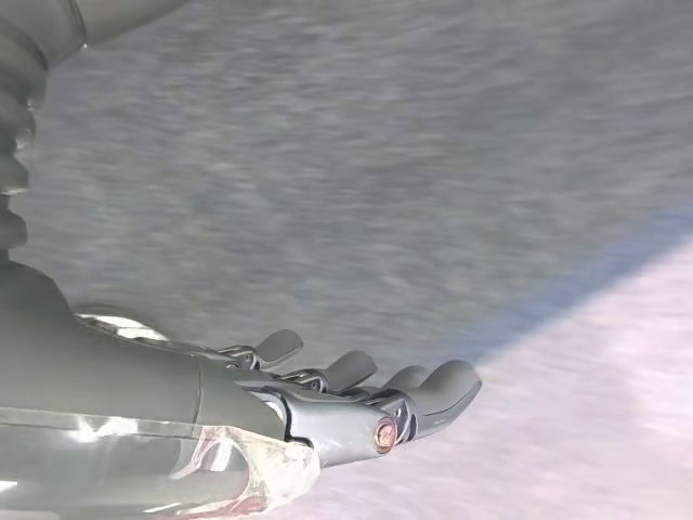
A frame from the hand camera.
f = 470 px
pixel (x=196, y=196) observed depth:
86.9 centimeters
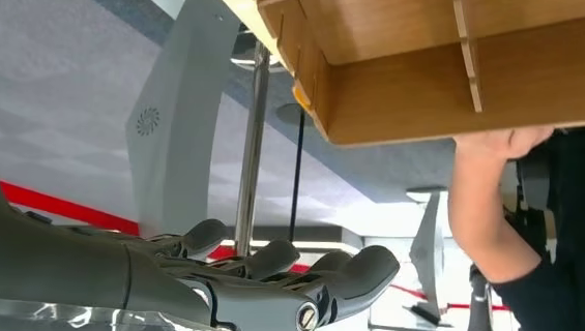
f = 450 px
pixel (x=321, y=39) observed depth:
31.2 centimeters
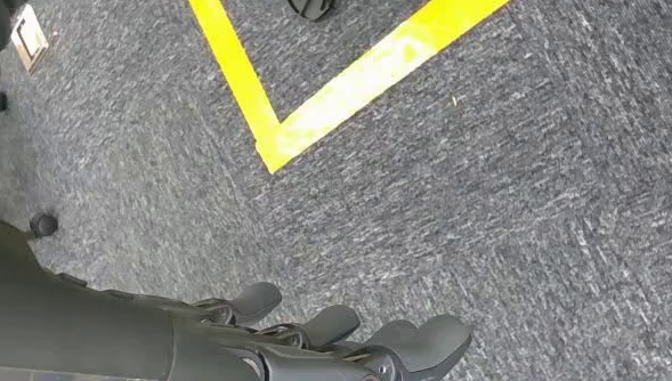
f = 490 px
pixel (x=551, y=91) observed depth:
59.5 centimeters
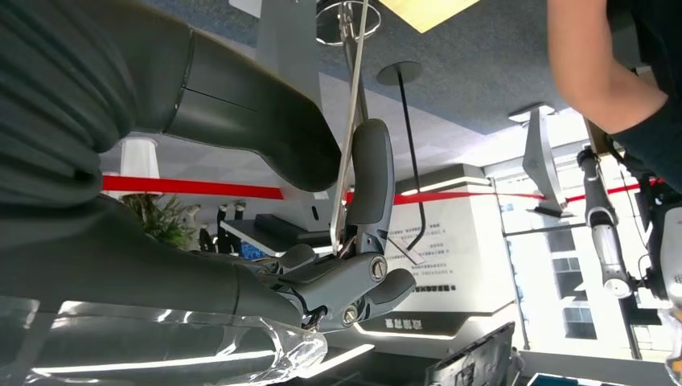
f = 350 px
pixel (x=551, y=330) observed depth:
518.1 centimeters
